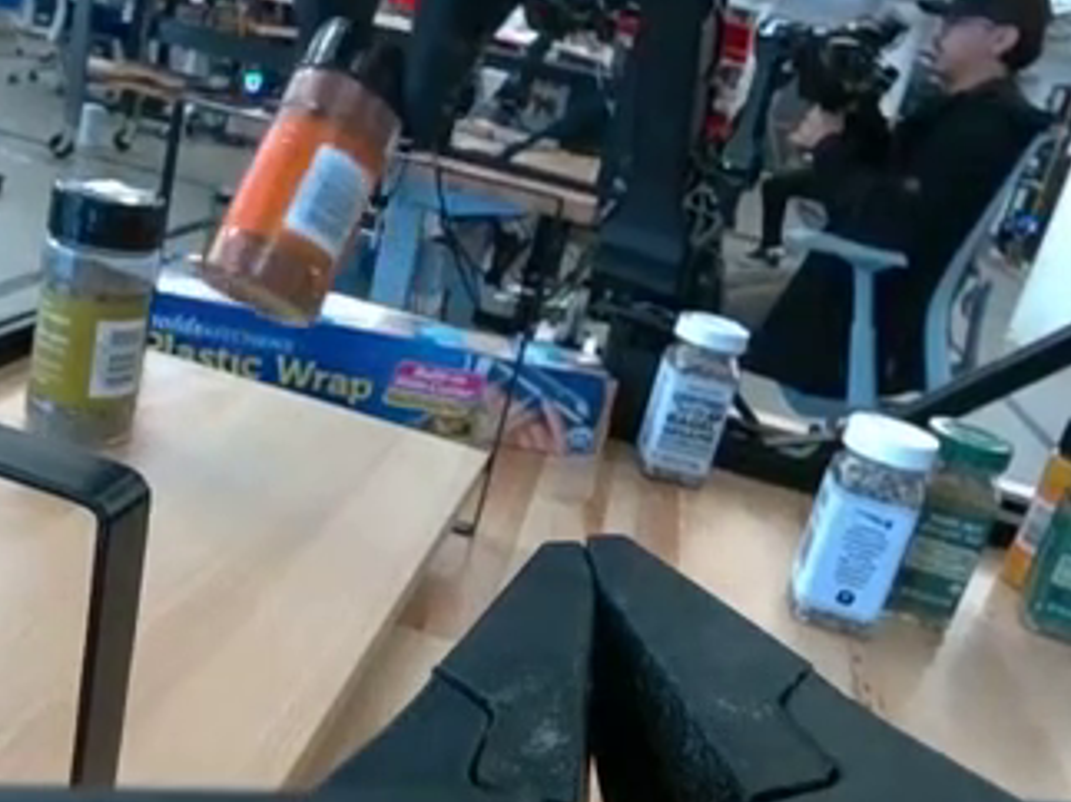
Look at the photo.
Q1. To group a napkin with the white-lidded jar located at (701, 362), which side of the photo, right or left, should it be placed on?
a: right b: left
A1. a: right

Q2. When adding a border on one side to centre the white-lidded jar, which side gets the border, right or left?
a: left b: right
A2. b: right

